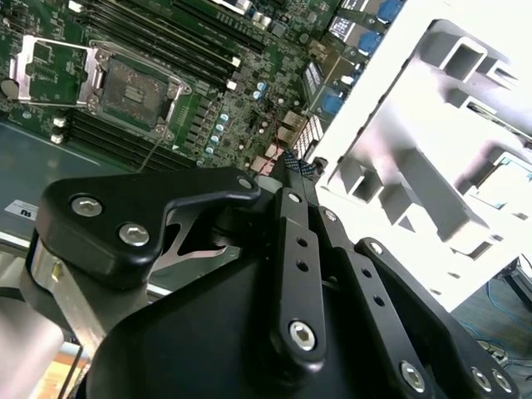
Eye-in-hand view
### How wide does the hand have to open to take the grey holder block at (455, 54)?
A: 78 mm B: 54 mm C: 37 mm
B

